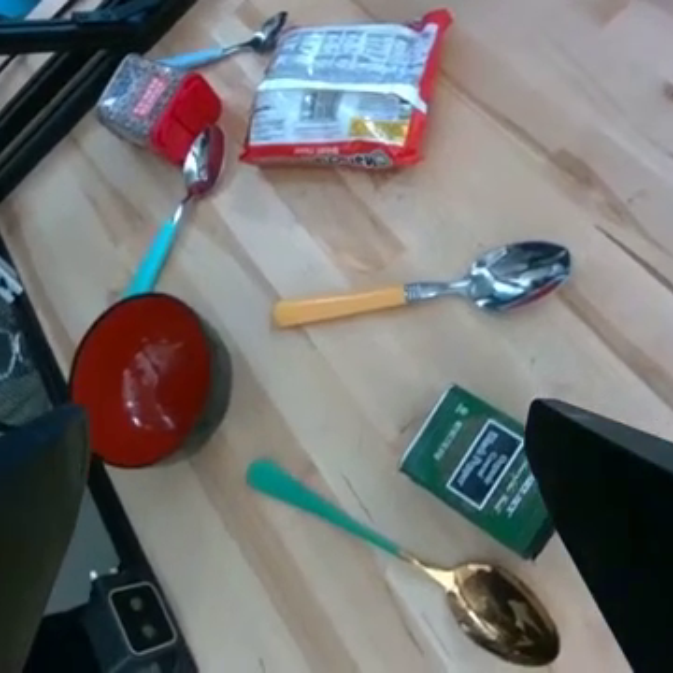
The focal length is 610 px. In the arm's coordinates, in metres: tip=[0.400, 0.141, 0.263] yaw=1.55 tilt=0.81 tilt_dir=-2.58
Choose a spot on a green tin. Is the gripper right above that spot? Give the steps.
Green tin: pixel (479, 464)
Where the gripper would land: (531, 488)
Gap right in the image ~ -0.020 m
Gap up in the image ~ 0.012 m
Image right, in the arm's axes = (cos(yaw), sin(yaw)) = (cos(1.55), sin(1.55)) = (0.021, 1.000)
Image up, in the arm's axes = (-sin(yaw), cos(yaw)) = (-1.000, 0.021)
Move = gap right * image right + gap up * image up = -0.020 * (0.021, 1.000) + 0.012 * (-1.000, 0.021) = (-0.012, -0.020) m
Target = tip + move = (0.400, 0.141) + (-0.012, -0.020) = (0.388, 0.121) m
Length of the move = sqrt((-0.012)**2 + (-0.020)**2) = 0.023 m
Lined up (within 0.02 m)? 0.023 >= 0.02, so no
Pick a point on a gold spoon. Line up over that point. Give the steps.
Gold spoon: pixel (419, 559)
Where the gripper would land: (531, 488)
Gap right in the image ~ -0.063 m
Gap up in the image ~ -0.039 m
Image right, in the arm's axes = (cos(yaw), sin(yaw)) = (cos(1.55), sin(1.55)) = (0.021, 1.000)
Image up, in the arm's axes = (-sin(yaw), cos(yaw)) = (-1.000, 0.021)
Move = gap right * image right + gap up * image up = -0.063 * (0.021, 1.000) + (-0.039) * (-1.000, 0.021) = (0.038, -0.064) m
Target = tip + move = (0.400, 0.141) + (0.038, -0.064) = (0.438, 0.077) m
Length of the move = sqrt(0.038**2 + (-0.064)**2) = 0.074 m
Lined up to begin with (within 0.02 m)? 0.074 >= 0.02, so no
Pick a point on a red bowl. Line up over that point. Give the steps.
Red bowl: pixel (150, 382)
Where the gripper would land: (531, 488)
Gap right in the image ~ -0.230 m
Gap up in the image ~ 0.073 m
Image right, in the arm's axes = (cos(yaw), sin(yaw)) = (cos(1.55), sin(1.55)) = (0.021, 1.000)
Image up, in the arm's axes = (-sin(yaw), cos(yaw)) = (-1.000, 0.021)
Move = gap right * image right + gap up * image up = -0.230 * (0.021, 1.000) + 0.073 * (-1.000, 0.021) = (-0.078, -0.228) m
Target = tip + move = (0.400, 0.141) + (-0.078, -0.228) = (0.322, -0.087) m
Length of the move = sqrt((-0.078)**2 + (-0.228)**2) = 0.241 m
Lined up to begin with (within 0.02 m)? 0.241 >= 0.02, so no
